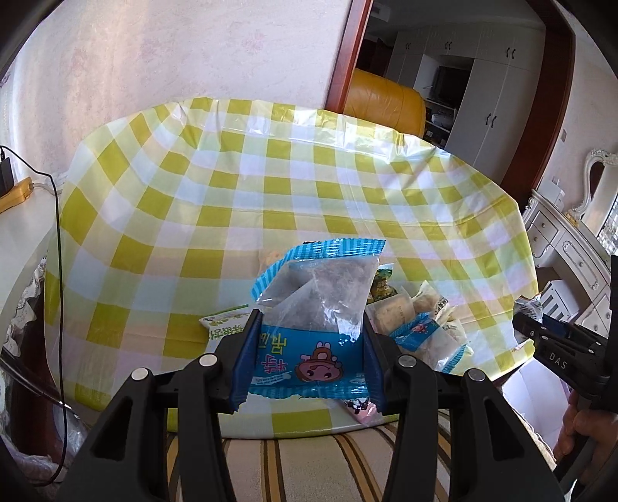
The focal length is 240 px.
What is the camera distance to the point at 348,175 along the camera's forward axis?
0.553 meters

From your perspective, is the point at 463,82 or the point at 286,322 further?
the point at 463,82

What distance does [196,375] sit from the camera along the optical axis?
0.211ft

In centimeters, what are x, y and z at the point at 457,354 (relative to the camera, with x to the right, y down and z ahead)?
(17.8, 11.7, 23.0)

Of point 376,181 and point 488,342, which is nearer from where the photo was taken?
point 488,342

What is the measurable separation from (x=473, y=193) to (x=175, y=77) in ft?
3.142

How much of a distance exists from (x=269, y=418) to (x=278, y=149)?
52.8cm

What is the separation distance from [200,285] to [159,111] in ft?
1.359

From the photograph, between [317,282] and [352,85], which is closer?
[317,282]

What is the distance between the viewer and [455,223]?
0.506 m

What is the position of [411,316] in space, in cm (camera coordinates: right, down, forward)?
(13.5, 7.9, 29.0)

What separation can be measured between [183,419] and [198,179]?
0.463 m

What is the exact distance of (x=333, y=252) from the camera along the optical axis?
0.407ft

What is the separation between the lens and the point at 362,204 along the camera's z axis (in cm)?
50.6

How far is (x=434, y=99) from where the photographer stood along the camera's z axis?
7.811 feet

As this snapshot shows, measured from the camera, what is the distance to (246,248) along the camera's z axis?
1.134 ft

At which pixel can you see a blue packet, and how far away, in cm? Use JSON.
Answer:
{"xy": [315, 309], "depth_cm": 10.2}

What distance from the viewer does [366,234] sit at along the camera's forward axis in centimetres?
43.3
